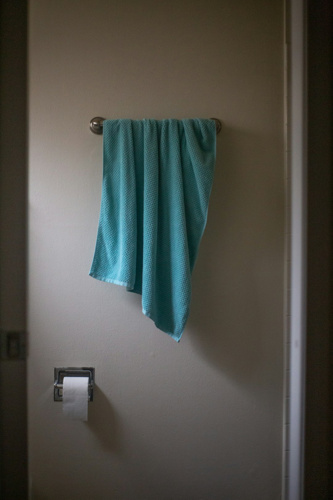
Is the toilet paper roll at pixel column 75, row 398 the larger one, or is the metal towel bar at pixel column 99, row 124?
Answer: the metal towel bar
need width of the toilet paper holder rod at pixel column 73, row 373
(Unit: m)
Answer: roughly 0.16 m
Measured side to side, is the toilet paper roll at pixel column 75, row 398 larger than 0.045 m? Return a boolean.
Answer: true
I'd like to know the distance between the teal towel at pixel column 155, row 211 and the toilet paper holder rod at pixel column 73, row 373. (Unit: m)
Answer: roughly 0.76 m
